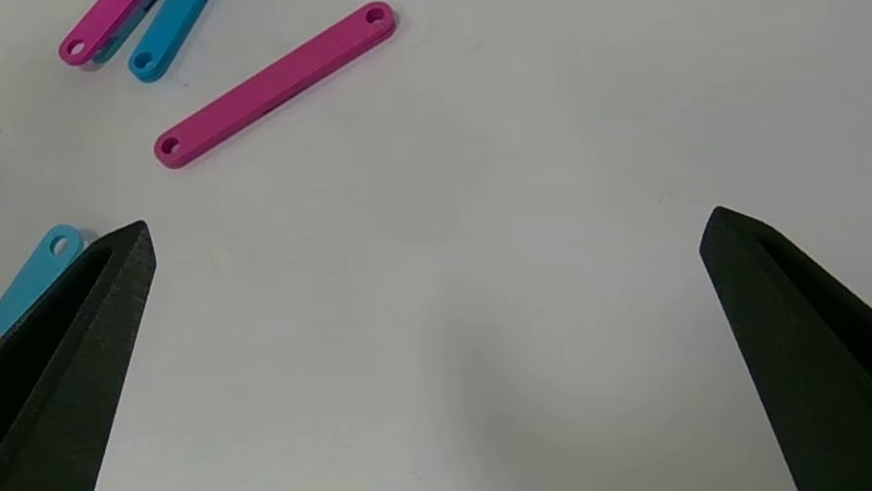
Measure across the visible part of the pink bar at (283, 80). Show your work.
Actual size ~ 12.7 cm
Opposite edges: (159, 159), (393, 11)
Size in the image = sqrt((393 - 159)**2 + (159 - 11)**2) = 277 px
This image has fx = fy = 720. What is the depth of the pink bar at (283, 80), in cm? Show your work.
Depth = focal length * actual size / size in the image = 720 * 12.7 / 277 = 33.0 cm
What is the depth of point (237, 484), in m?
0.270
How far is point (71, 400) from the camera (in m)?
0.092
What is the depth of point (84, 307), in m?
0.100
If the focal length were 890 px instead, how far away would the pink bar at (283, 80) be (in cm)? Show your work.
Depth = focal length * actual size / size in the image = 890 * 12.7 / 277 = 40.8 cm
